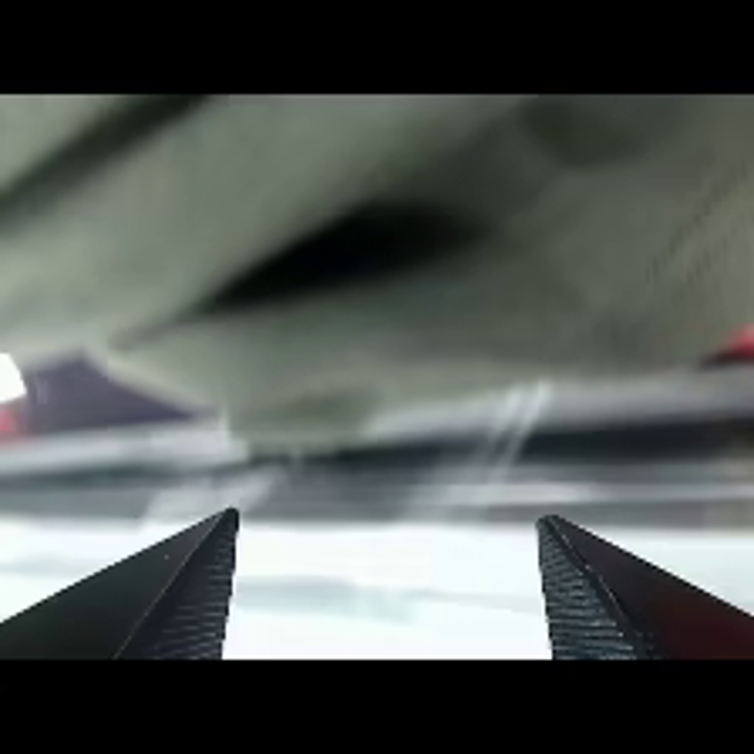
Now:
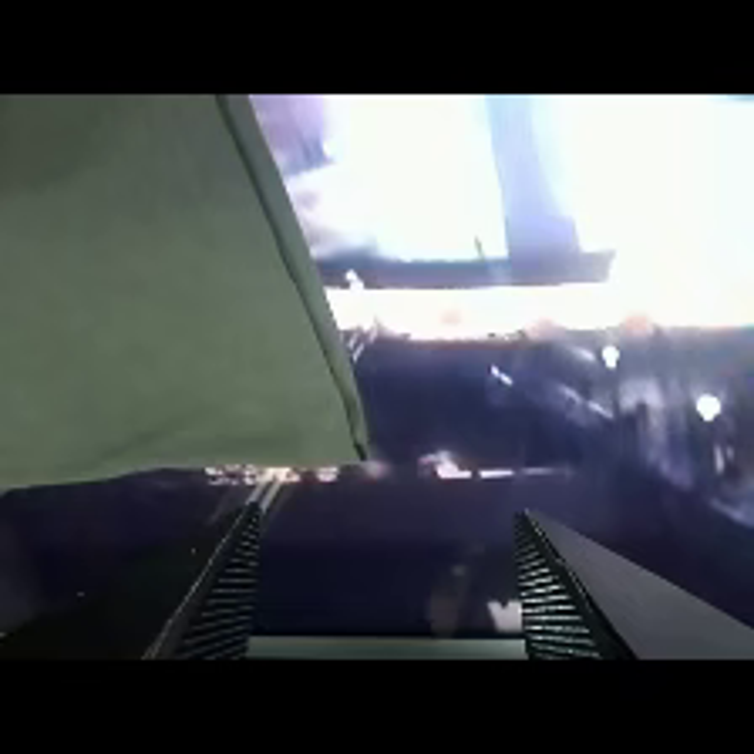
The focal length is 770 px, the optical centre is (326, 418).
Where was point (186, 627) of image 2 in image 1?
on the gripper
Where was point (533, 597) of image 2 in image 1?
on the gripper
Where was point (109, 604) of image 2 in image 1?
on the gripper
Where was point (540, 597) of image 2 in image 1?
on the gripper
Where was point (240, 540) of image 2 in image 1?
on the gripper
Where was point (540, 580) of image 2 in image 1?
on the gripper
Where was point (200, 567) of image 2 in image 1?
on the gripper
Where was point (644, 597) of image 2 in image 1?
on the gripper
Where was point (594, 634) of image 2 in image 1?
on the gripper
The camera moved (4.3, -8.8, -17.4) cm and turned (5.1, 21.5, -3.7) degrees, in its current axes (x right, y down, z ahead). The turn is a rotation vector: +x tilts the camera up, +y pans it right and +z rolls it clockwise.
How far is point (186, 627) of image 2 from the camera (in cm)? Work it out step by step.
Same point in image 1: it moves with the camera, so can't triangulate
Depth: about 12.7 cm
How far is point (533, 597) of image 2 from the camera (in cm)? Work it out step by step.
Same point in image 1: it moves with the camera, so can't triangulate
Depth: about 16.2 cm
